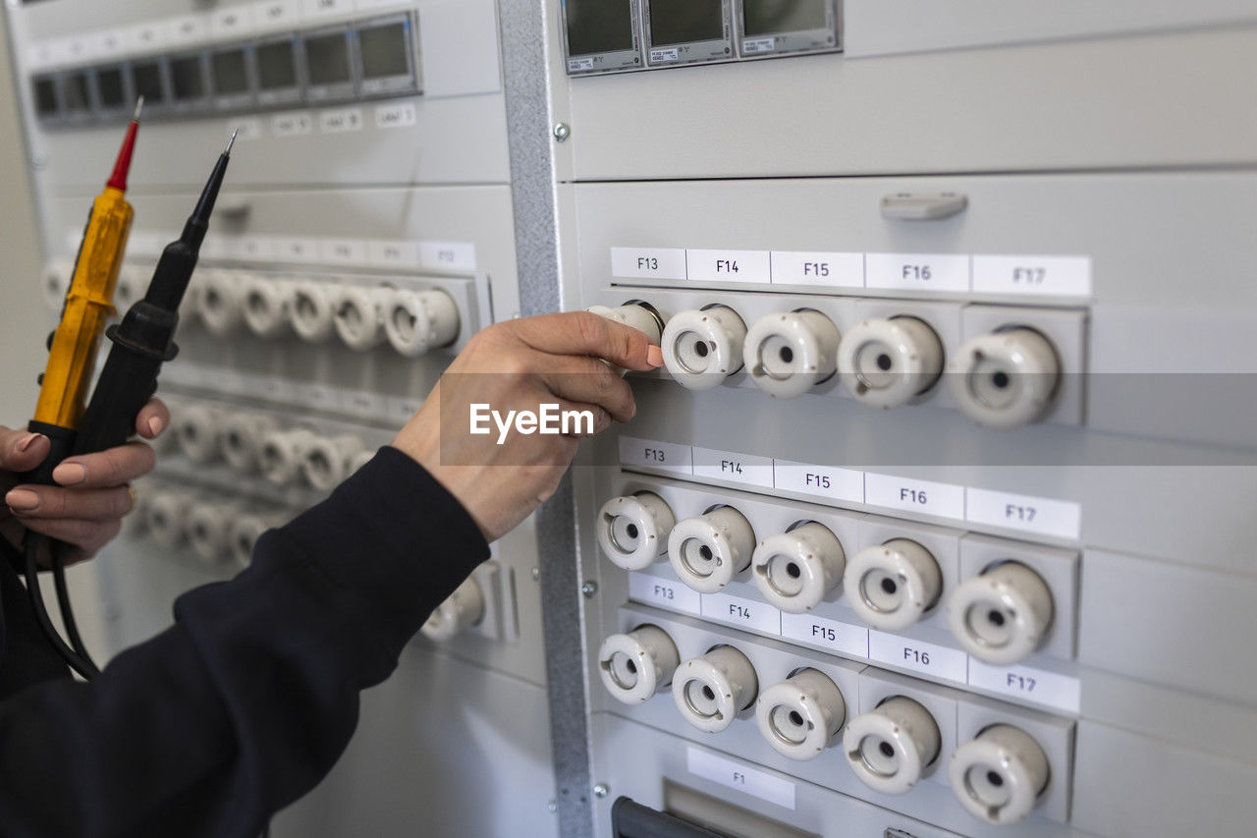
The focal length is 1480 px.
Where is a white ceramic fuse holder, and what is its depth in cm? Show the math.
Position in the image: (1001, 613)
Edges: (956, 638), (1047, 587)
Apparent span = sqrt((1047 - 956)^2 + (638 - 587)^2) = 104 px
Physical span ≈ 3.9 cm
Depth = focal length * physical span / apparent span = 1480 * 3.9 / 104 = 55.5 cm
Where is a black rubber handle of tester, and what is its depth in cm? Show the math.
Position in the image: (147, 334)
Edges: (92, 452), (228, 157)
Apparent span = sqrt((228 - 92)^2 + (452 - 157)^2) = 325 px
Physical span ≈ 15.3 cm
Depth = focal length * physical span / apparent span = 1480 * 15.3 / 325 = 69.7 cm
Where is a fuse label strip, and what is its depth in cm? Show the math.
Position in the image: (857, 486)
Edges: (620, 452), (1080, 524)
Apparent span = sqrt((1080 - 620)^2 + (524 - 452)^2) = 466 px
Physical span ≈ 19.0 cm
Depth = focal length * physical span / apparent span = 1480 * 19.0 / 466 = 60.3 cm
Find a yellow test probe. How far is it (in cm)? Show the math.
Position in the image: (80, 374)
Edges: (49, 641), (139, 102)
Apparent span = sqrt((139 - 49)^2 + (641 - 102)^2) = 546 px
Physical span ≈ 26.6 cm
Depth = focal length * physical span / apparent span = 1480 * 26.6 / 546 = 72.1 cm
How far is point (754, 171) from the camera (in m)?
0.60
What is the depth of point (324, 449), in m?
0.79
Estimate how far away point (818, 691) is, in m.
0.62
